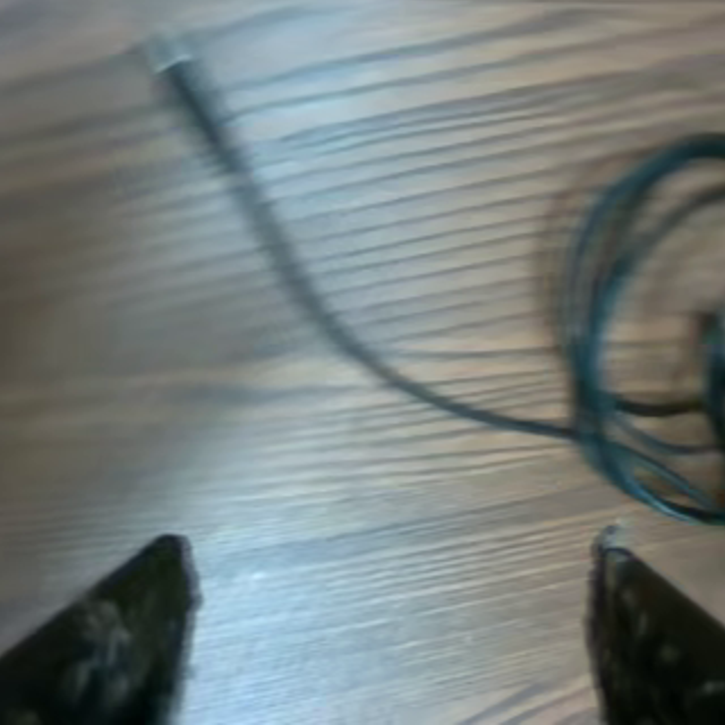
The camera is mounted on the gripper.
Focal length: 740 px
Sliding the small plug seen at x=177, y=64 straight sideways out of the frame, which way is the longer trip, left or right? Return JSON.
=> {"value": "right"}
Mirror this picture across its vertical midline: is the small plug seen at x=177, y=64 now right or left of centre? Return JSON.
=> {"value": "right"}
